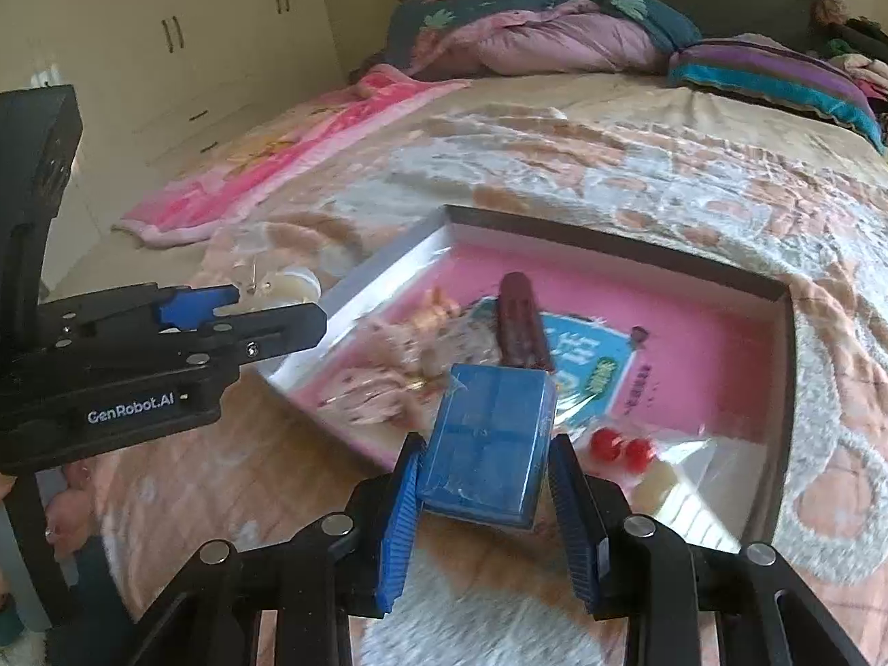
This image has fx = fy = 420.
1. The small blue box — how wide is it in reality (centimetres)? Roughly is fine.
3 cm.
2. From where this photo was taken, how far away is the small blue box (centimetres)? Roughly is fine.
10 cm.
